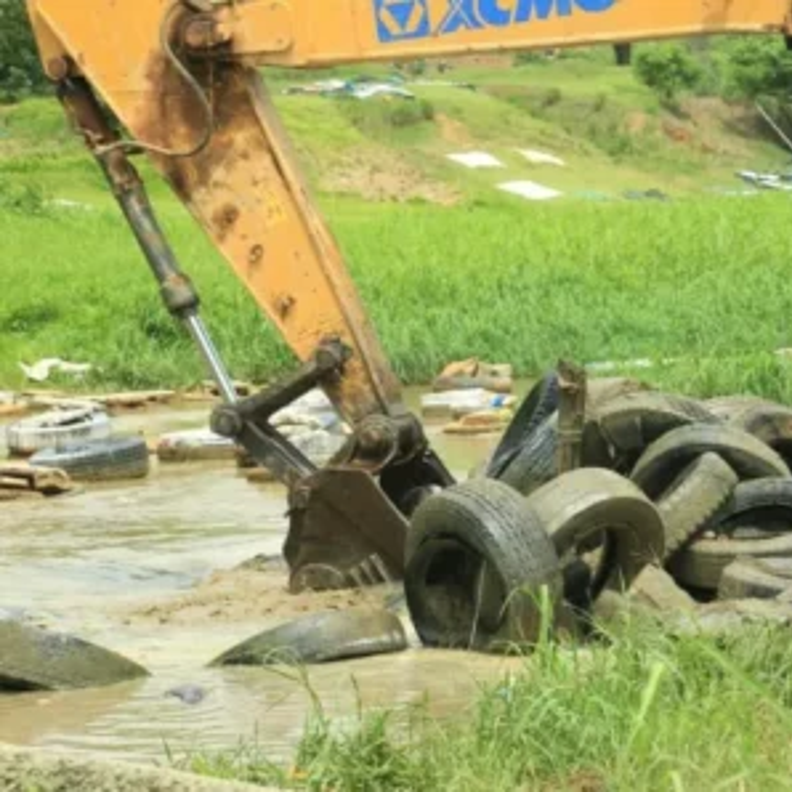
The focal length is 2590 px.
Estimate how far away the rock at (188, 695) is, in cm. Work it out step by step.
Endpoints: (169, 688), (205, 698)
Real span ≈ 13.5 cm
Span in pixels = √((205 - 169)² + (698 - 688)²) = 37 px
Distance from the camera = focal length × real span / span in pixels = 2590 × 13.5 / 37 = 945.0 cm
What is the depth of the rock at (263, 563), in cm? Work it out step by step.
Endpoints: (234, 567), (286, 567)
Real span ≈ 26.4 cm
Span in pixels = 286 - 234 = 52 px
Distance from the camera = focal length × real span / span in pixels = 2590 × 26.4 / 52 = 1314.9 cm
